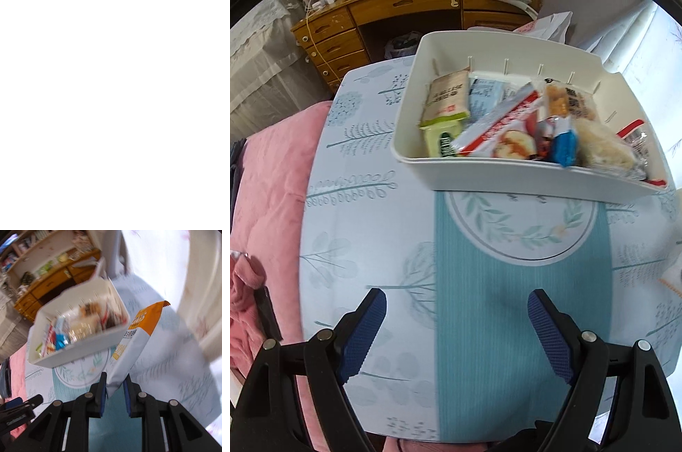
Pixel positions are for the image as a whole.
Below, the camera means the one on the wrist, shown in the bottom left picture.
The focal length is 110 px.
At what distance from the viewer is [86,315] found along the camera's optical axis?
29.4cm

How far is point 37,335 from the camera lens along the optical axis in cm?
30.6

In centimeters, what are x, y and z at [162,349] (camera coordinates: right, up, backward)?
(12.8, -2.0, -23.3)

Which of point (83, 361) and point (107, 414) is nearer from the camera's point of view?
point (107, 414)

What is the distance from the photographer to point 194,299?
184mm

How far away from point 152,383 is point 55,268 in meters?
1.22

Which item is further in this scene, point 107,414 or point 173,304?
point 173,304

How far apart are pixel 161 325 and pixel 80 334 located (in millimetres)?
212

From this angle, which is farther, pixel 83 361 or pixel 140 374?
pixel 83 361

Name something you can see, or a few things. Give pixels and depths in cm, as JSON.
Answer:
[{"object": "table", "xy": [174, 359], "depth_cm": 21.4}]

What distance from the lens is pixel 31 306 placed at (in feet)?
3.10

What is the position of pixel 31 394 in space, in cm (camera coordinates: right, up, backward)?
(-31.1, -19.7, -27.5)

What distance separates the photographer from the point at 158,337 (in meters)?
0.25

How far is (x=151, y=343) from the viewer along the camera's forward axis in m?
0.25

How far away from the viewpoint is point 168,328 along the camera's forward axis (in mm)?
254

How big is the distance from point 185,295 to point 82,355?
1.061ft

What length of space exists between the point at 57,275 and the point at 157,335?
1082 millimetres

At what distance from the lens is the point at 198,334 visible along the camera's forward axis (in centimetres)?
21.8
